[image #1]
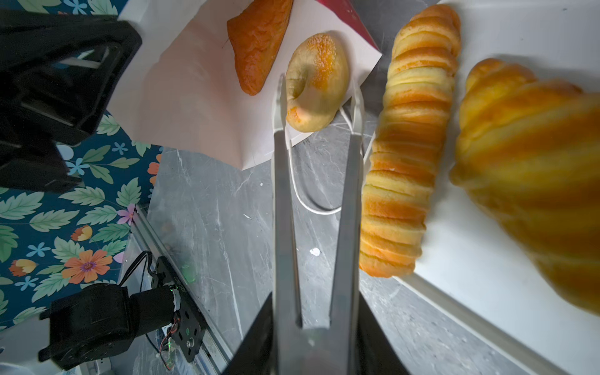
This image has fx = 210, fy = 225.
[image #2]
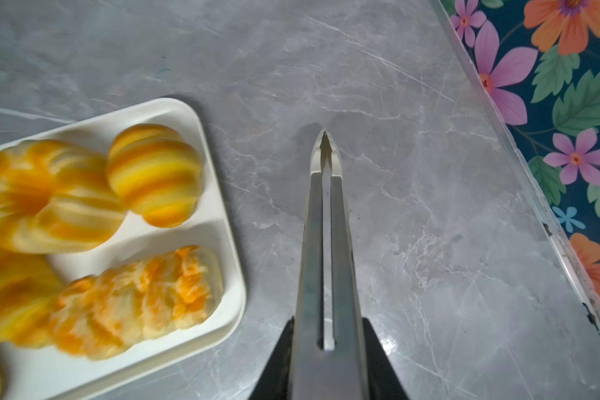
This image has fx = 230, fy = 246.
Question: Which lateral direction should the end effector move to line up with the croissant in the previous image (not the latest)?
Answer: right

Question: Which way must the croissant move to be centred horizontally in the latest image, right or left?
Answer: right

